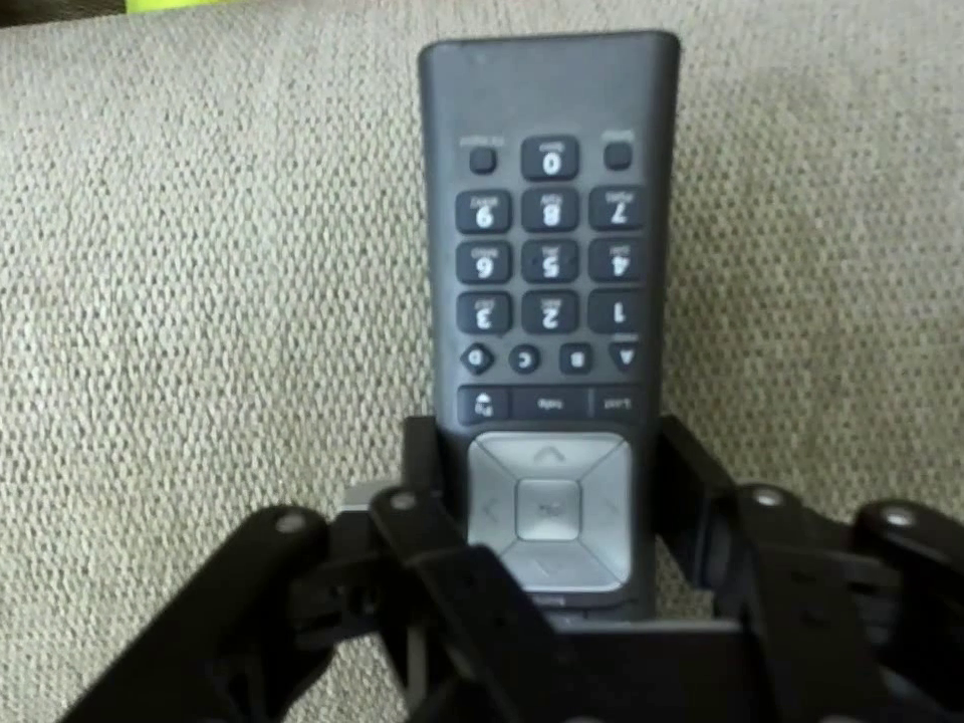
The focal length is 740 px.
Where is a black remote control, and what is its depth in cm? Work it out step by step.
Location: (546, 106)
Opposite edges: (434, 325), (662, 325)
Apparent size = 662 - 434 = 228 px
True size ~ 4.5 cm
Distance = focal length * true size / apparent size = 740 * 4.5 / 228 = 14.6 cm
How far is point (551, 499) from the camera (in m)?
0.15
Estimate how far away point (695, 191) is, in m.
0.18
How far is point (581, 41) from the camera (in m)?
0.14
